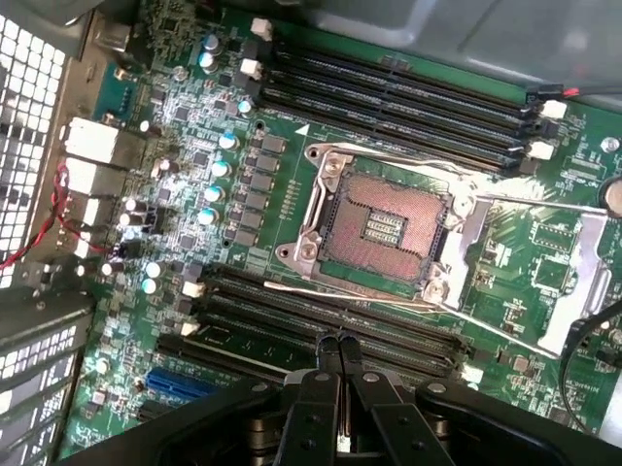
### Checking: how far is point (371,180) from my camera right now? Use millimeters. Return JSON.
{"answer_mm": 201}

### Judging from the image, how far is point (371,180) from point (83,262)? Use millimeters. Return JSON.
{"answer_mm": 164}

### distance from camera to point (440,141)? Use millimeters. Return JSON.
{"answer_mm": 198}

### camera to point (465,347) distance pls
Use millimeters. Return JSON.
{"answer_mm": 190}

